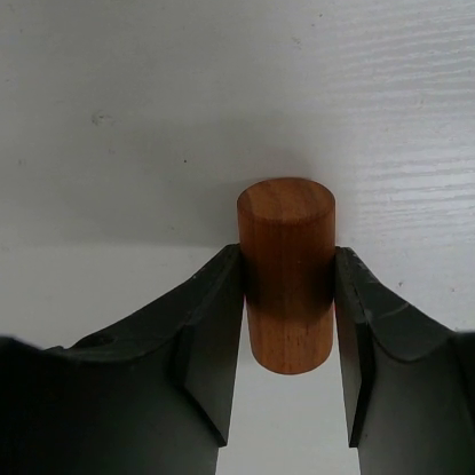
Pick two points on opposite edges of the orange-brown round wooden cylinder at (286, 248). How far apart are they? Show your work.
Physical span ≈ 6.4 cm
Edge pixels: (286, 177), (286, 373)
Span in pixels = 373 − 177 = 196 px
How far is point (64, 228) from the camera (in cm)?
15.0
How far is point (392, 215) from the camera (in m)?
0.153
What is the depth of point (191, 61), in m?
0.126
